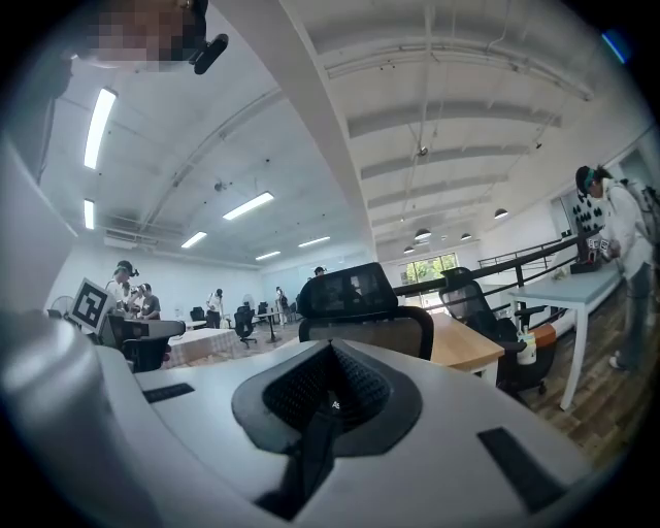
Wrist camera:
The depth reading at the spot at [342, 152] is 1.12 meters.
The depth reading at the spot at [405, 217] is 5.46 meters.
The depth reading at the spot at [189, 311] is 4.14 meters.
